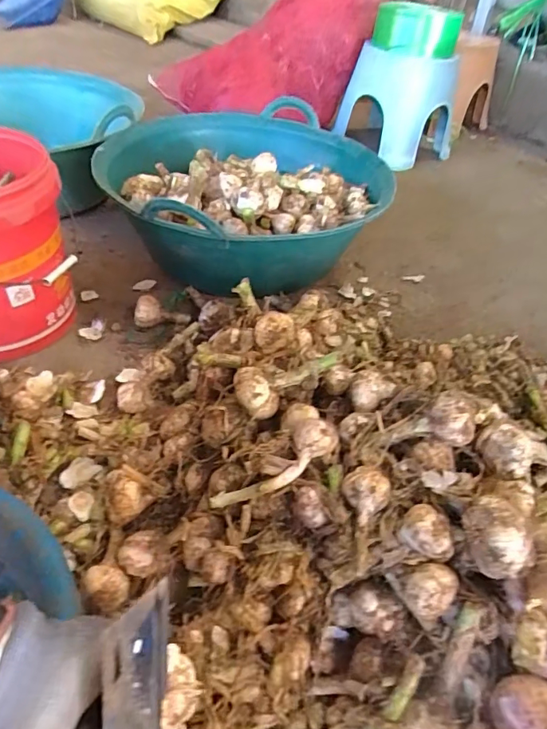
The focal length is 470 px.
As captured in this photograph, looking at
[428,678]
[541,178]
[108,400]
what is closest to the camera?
[428,678]

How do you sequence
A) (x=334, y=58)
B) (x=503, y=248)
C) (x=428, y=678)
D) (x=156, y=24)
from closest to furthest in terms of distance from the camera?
1. (x=428, y=678)
2. (x=503, y=248)
3. (x=334, y=58)
4. (x=156, y=24)

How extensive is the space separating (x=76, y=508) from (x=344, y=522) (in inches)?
12.15

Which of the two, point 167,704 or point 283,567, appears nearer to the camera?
point 167,704

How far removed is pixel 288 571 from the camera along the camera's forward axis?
448 millimetres

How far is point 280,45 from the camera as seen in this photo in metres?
1.366

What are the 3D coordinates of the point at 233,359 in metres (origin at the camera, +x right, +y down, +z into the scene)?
(-0.050, -0.006, 0.595)

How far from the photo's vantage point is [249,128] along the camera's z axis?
1.089 metres

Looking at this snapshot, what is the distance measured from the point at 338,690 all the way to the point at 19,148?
31.44 inches

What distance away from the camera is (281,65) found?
55.46 inches

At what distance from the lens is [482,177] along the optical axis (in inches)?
61.31

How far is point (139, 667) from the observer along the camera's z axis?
0.254 metres

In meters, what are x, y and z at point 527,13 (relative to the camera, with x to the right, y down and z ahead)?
(0.941, -1.301, 1.759)

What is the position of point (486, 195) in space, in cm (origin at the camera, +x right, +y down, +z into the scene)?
(63.9, -50.8, 142.3)

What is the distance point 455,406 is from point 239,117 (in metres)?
0.941

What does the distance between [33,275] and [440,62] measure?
126.4cm

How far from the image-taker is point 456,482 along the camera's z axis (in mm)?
451

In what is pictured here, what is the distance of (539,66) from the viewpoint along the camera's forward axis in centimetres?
181.5

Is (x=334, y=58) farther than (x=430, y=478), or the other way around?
(x=334, y=58)

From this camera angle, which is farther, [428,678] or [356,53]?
[356,53]

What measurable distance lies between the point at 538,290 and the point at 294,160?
622 millimetres

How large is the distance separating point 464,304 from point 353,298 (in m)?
0.228

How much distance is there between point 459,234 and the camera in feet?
3.859
